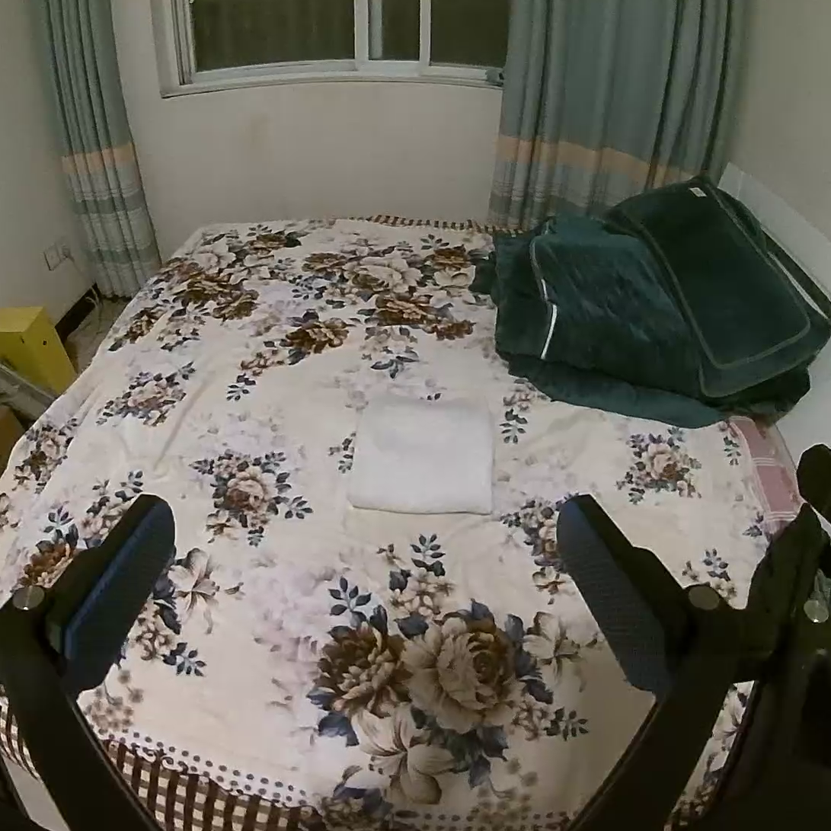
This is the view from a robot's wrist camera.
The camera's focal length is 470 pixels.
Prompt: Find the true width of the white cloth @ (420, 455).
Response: around 17.6 cm

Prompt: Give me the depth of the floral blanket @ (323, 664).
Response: around 39.6 cm

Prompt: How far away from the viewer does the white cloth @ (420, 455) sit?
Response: around 57.5 cm

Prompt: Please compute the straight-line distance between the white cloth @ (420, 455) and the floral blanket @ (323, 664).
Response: around 28.3 cm

